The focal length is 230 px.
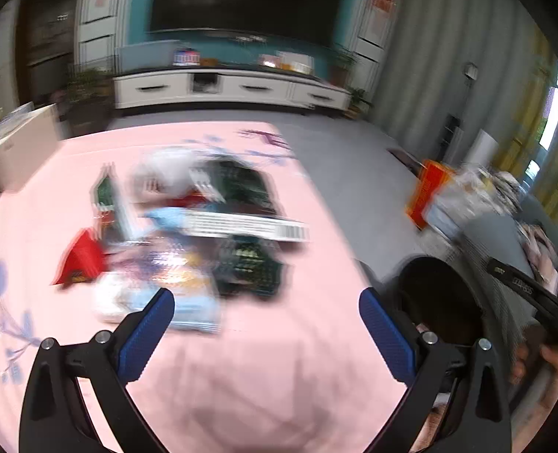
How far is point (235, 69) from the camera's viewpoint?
56.59 inches

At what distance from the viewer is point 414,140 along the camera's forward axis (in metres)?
1.873

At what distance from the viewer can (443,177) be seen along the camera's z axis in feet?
2.920

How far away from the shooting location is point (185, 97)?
1448mm

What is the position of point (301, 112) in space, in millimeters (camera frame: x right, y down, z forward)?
(219, -1065, 1932)

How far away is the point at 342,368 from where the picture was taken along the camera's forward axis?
0.590 feet

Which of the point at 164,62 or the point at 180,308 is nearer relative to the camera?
the point at 180,308

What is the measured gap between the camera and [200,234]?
18.9 cm

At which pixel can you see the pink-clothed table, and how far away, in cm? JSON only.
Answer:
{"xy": [274, 376], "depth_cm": 16.6}

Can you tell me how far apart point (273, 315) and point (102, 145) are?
18.58 inches

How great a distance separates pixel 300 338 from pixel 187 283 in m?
0.120

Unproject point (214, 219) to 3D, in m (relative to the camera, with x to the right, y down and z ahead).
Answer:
(-0.058, -0.007, 0.199)

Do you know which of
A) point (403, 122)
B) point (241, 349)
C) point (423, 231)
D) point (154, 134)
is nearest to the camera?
point (241, 349)

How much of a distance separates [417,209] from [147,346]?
1.288 meters

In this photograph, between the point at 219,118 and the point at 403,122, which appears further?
the point at 403,122

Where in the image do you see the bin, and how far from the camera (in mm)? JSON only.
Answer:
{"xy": [436, 295], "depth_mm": 327}

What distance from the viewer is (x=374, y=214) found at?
107.2 centimetres

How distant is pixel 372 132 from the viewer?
2063mm

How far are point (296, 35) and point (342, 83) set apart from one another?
68.0cm
